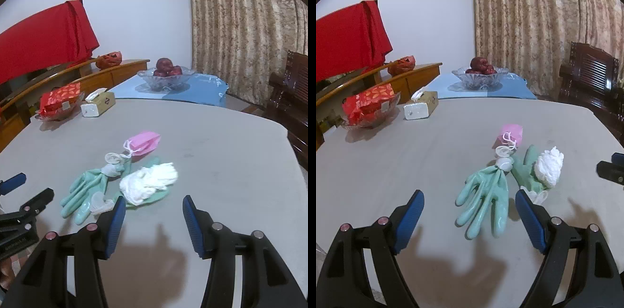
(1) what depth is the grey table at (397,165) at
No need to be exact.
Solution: 291 mm.
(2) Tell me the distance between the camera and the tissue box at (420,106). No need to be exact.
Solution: 415 mm.
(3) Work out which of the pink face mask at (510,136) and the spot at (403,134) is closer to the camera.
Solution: The pink face mask at (510,136).
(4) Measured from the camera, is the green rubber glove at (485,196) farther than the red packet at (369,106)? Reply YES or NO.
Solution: NO.
